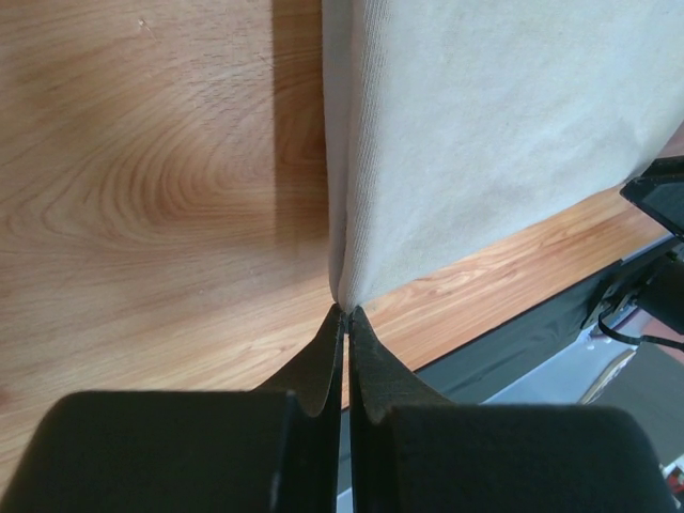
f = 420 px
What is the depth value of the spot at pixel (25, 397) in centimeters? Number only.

12.3

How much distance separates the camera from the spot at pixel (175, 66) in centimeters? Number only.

9.3

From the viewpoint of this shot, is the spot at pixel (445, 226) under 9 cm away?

nope

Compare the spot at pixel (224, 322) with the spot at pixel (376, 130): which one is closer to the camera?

spot at pixel (376, 130)

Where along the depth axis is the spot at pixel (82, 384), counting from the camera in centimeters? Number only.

13.1

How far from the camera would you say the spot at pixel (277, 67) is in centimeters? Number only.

10.6

